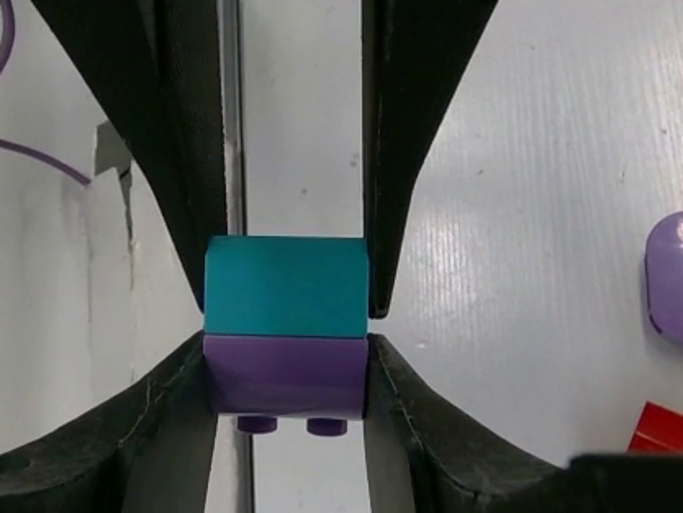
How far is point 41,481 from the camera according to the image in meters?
0.064

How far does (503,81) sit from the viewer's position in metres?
0.392

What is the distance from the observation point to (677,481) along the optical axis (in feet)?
0.109

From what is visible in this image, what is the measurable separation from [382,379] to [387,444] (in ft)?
0.083

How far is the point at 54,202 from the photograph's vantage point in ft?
1.795

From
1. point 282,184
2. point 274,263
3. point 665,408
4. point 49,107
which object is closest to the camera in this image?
point 274,263

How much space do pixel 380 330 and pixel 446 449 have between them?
12.52 inches

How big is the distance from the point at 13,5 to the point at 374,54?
0.648m

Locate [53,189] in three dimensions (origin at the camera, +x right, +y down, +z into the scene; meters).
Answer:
(-0.252, -0.059, 0.551)

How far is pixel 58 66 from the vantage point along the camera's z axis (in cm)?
57.1

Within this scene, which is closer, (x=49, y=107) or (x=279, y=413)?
(x=279, y=413)

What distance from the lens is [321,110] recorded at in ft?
1.449

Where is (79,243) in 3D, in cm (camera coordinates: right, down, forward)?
(-21.9, -1.1, 52.8)

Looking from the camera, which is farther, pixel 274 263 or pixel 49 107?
pixel 49 107

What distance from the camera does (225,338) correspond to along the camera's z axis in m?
0.121

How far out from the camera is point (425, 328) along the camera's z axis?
385 millimetres

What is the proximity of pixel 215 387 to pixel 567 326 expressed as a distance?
27.1 centimetres

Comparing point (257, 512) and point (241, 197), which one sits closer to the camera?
point (257, 512)

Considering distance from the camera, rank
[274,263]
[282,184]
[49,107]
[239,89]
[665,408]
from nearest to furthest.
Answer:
[274,263] < [665,408] < [282,184] < [239,89] < [49,107]

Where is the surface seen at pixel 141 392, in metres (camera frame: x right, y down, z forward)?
(-0.032, 0.022, 0.102)

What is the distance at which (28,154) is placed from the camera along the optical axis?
56.9cm

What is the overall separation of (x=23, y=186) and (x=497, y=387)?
17.64 inches

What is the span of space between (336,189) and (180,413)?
33.2 cm
